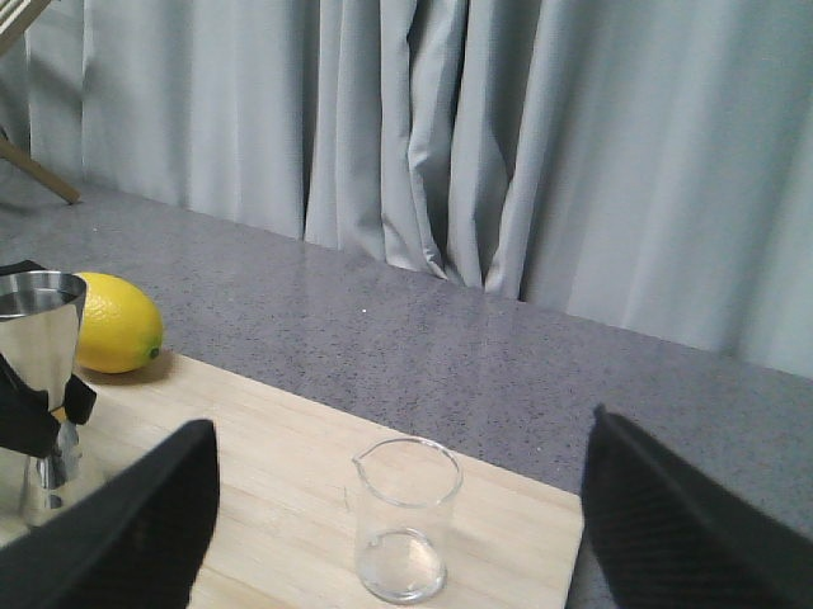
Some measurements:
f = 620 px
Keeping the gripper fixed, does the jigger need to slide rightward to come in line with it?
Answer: Yes.
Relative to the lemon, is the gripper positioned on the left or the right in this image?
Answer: Right.
